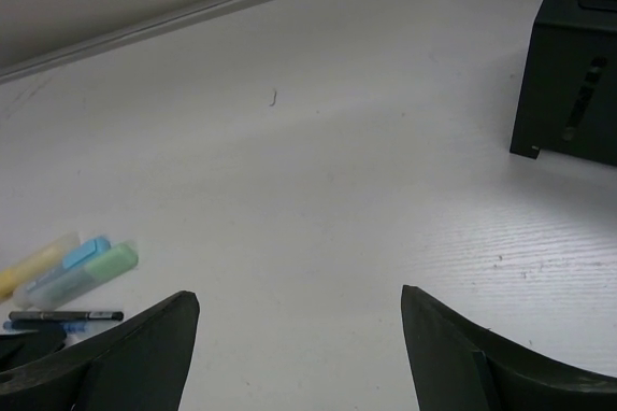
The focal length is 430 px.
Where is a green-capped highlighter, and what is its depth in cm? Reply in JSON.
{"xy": [79, 281], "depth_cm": 39.5}
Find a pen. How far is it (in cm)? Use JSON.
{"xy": [16, 315], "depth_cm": 42.1}
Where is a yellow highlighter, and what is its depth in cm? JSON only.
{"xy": [0, 286], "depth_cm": 42.7}
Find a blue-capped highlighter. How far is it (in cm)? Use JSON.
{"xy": [95, 246], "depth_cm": 39.9}
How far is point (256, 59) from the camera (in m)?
0.418
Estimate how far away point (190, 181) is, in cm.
40.3
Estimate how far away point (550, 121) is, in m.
0.253
